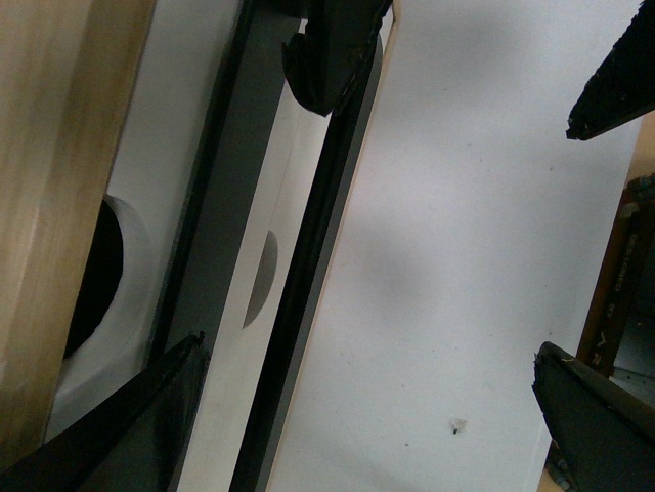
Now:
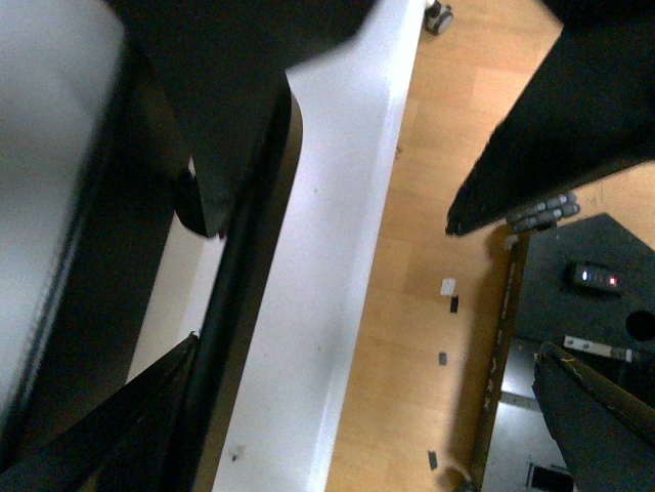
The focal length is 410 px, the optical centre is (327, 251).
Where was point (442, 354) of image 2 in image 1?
hidden
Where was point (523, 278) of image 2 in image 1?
[649, 250]
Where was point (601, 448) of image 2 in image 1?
on the gripper
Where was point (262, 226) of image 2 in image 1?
moved
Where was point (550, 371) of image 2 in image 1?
on the gripper
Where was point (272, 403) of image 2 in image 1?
[493, 392]
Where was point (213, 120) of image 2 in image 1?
on the gripper
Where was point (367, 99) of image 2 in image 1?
hidden
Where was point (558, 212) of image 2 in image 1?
out of view
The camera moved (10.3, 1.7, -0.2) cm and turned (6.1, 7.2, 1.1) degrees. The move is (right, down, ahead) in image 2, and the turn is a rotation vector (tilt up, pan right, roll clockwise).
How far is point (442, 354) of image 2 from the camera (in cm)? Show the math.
In image 1: hidden, so can't triangulate
Depth by eye ≈ 91.7 cm
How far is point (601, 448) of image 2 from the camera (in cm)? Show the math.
In image 1: it moves with the camera, so can't triangulate
Depth by eye ≈ 7.8 cm
